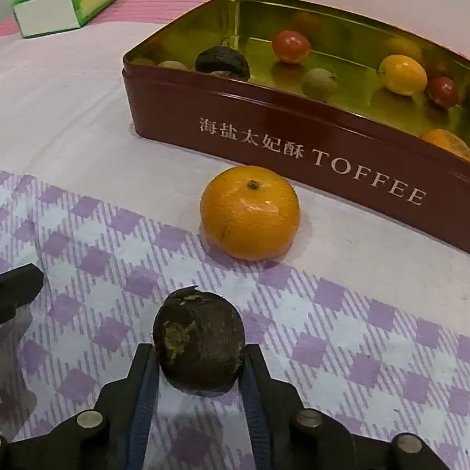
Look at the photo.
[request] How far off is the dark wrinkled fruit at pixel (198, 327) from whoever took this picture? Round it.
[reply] Around 11 centimeters
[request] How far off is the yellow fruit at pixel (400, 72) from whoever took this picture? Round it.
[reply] Around 20 centimeters
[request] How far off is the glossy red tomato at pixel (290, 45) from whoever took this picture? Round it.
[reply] Around 22 centimeters
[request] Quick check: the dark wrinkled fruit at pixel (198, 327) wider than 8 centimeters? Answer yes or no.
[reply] No
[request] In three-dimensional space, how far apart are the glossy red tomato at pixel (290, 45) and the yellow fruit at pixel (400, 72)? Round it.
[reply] Around 9 centimeters
